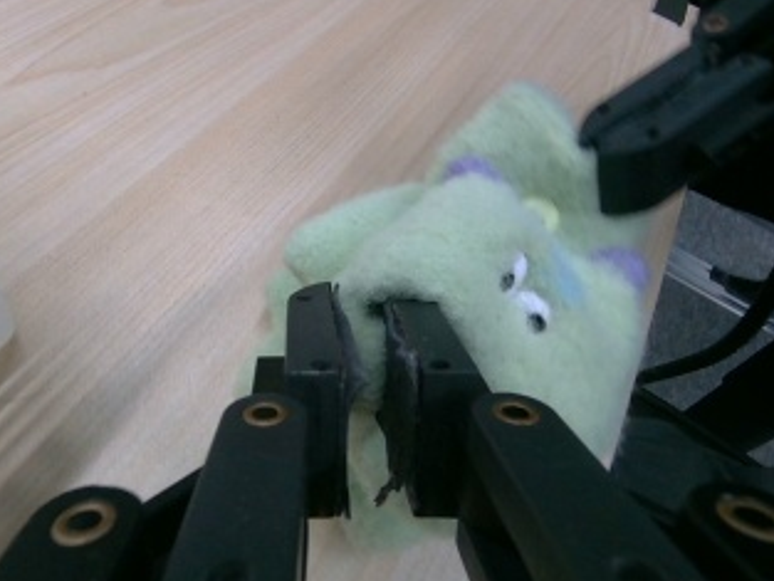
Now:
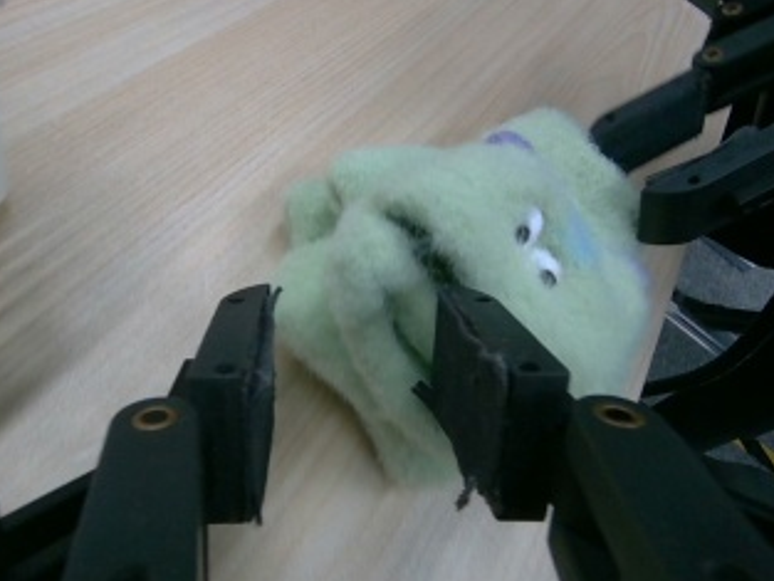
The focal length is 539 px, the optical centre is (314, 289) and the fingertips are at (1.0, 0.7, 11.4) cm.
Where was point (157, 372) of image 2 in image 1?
[154, 471]
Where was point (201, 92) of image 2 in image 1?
[178, 201]
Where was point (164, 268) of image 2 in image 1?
[155, 374]
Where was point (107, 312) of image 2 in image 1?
[108, 422]
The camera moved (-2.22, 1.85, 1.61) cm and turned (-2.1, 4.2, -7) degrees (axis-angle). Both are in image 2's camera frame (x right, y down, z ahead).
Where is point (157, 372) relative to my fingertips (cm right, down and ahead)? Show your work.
In image 1: (154, 471)
Lens distortion: small
Corrected for the turn = (154, 471) rotated by (2.1, -4.2, 7) degrees = (92, 430)
Parallax in x = 92 − 157 = -65 px
Pixels from centre = 92 − 314 = -222 px
Depth = (focal length × move right − pixels from centre × move ahead) ÷ parallax = (539 × (-2.22) − (-222) × 1.61) ÷ (-65) = (-1196.58 − (-357.42)) ÷ (-65) = -839.16 ÷ (-65) = 12.9 cm
Right of the camera = (x − centre x) × depth ÷ focal length = (157 − 314) × 12.9 ÷ 539 = -3.8 cm
Down from the camera = (y − centre y) × depth ÷ focal length = (372 − 289) × 12.9 ÷ 539 = 2.0 cm
From the fingertips = (right, down, depth) − fingertips = (-3.8, 2.0, 12.9) − (1.0, 0.7, 11.4) = (-4.8, 1.3, 1.5) cm
If I closed now, would that point be between the fingertips? maybe
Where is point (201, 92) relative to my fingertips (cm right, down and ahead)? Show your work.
In image 1: (178, 201)
Lens distortion: small
Corrected for the turn = (178, 201) rotated by (2.1, -4.2, 7) degrees = (147, 160)
Parallax in y = 160 − 92 = 68 px
Pixels from centre = 160 − 289 = -129 px
Depth = (focal length × move down − pixels from centre × move ahead) ÷ parallax = (539 × 1.85 − (-129) × 1.61) ÷ 68 = (997.15 − (-207.69)) ÷ 68 = 1204.84 ÷ 68 = 17.7 cm
Right of the camera = (x − centre x) × depth ÷ focal length = (201 − 314) × 17.7 ÷ 539 = -3.7 cm
Down from the camera = (y − centre y) × depth ÷ focal length = (92 − 289) × 17.7 ÷ 539 = -6.5 cm
From the fingertips = (right, down, depth) − fingertips = (-3.7, -6.5, 17.7) − (1.0, 0.7, 11.4) = (-4.7, -7.2, 6.3) cm
If I closed now, would that point be between the fingertips? no
